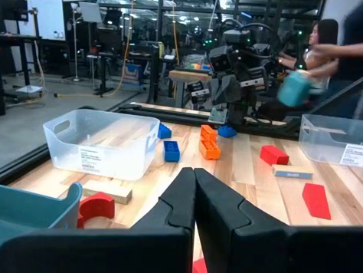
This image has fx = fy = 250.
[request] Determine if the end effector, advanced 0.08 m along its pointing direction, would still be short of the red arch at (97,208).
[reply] yes
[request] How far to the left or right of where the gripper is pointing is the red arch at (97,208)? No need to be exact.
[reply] left by 0.11 m
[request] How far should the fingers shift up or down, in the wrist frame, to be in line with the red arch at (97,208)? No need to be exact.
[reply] down by 0.15 m
